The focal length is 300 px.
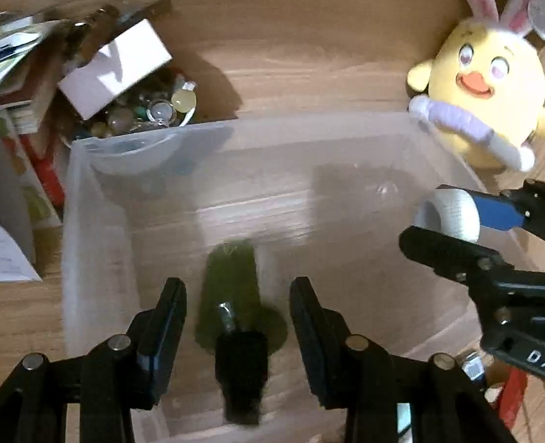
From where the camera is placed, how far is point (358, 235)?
229 millimetres

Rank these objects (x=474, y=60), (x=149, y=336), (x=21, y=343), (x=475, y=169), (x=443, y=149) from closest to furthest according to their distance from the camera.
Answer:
(x=149, y=336)
(x=21, y=343)
(x=443, y=149)
(x=474, y=60)
(x=475, y=169)

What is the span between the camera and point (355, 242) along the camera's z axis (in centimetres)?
22.5

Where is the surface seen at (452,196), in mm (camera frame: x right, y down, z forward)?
(94, -12, 136)

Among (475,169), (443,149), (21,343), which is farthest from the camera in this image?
(475,169)

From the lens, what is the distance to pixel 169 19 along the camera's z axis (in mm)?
198

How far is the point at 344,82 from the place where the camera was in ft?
1.054

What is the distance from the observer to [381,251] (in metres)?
0.224

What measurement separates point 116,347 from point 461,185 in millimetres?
236

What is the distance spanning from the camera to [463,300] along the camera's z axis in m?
0.211

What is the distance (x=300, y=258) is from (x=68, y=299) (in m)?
0.151

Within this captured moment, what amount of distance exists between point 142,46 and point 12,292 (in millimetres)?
193

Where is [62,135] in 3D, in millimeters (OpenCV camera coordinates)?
(-145, -59, 166)

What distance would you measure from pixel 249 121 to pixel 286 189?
80 millimetres

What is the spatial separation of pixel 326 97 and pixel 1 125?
321mm

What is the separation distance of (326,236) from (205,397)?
0.140m

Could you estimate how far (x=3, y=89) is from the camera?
98mm

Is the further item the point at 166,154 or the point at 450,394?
the point at 166,154

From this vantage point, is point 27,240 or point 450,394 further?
point 27,240

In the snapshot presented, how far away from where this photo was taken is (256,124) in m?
0.172

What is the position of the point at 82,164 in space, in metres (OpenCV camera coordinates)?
(-0.096, -0.029, 0.130)

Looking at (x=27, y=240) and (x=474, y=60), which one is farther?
(x=474, y=60)

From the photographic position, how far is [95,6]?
160mm
